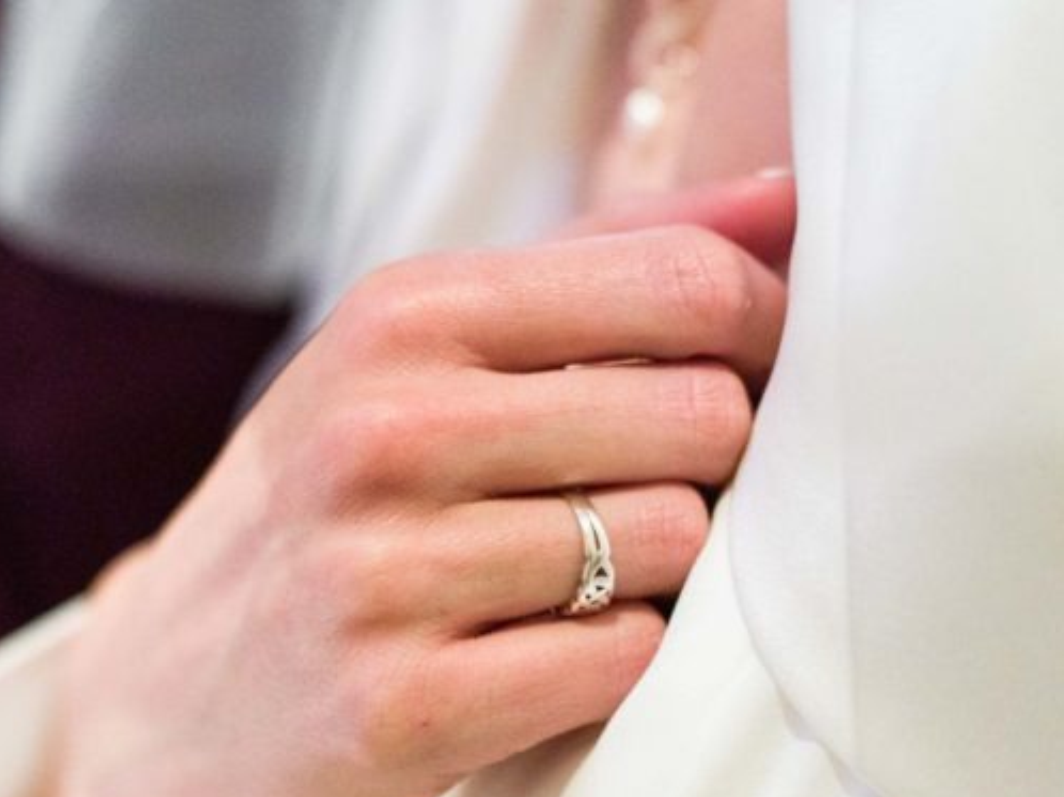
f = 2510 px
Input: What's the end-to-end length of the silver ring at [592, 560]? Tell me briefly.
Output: I make the silver ring at [592, 560] about 1.8 cm.
